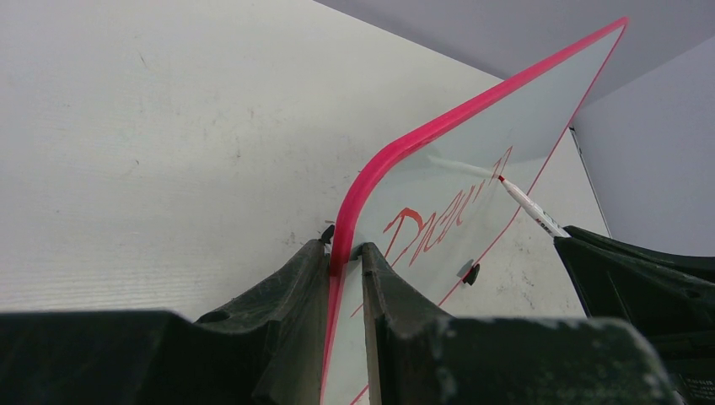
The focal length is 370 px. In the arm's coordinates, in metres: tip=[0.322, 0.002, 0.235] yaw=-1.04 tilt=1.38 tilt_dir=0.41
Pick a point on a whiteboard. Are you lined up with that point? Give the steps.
Whiteboard: at (432, 211)
Going straight down, the gripper lands at: (342, 248)
Error right in the picture ≈ 0.057 m
Error up in the picture ≈ 0.035 m
Picture right, in the arm's axes = (cos(yaw), sin(yaw)) = (cos(-1.04), sin(-1.04)) = (0.506, -0.862)
Picture up, in the arm's axes = (-sin(yaw), cos(yaw)) = (0.862, 0.506)
Move = error right · picture right + error up · picture up = 0.057 · (0.506, -0.862) + 0.035 · (0.862, 0.506) = (0.059, -0.031) m
Target = tip + move = (0.322, 0.002) + (0.059, -0.031) = (0.381, -0.029) m
Distance to move = √(0.059² + (-0.031)²) = 0.067 m
Lined up (within 0.02 m)? 0.067 ≥ 0.02, so no
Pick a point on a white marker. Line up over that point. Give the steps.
White marker: at (545, 221)
Going straight down, the gripper lands at: (342, 248)
Error right in the picture ≈ 0.192 m
Error up in the picture ≈ 0.067 m
Picture right, in the arm's axes = (cos(yaw), sin(yaw)) = (cos(-1.04), sin(-1.04)) = (0.506, -0.862)
Picture up, in the arm's axes = (-sin(yaw), cos(yaw)) = (0.862, 0.506)
Move = error right · picture right + error up · picture up = 0.192 · (0.506, -0.862) + 0.067 · (0.862, 0.506) = (0.155, -0.132) m
Target = tip + move = (0.322, 0.002) + (0.155, -0.132) = (0.477, -0.130) m
Distance to move = √(0.155² + (-0.132)²) = 0.204 m
Lined up already (within 0.02 m)? 0.204 ≥ 0.02, so no
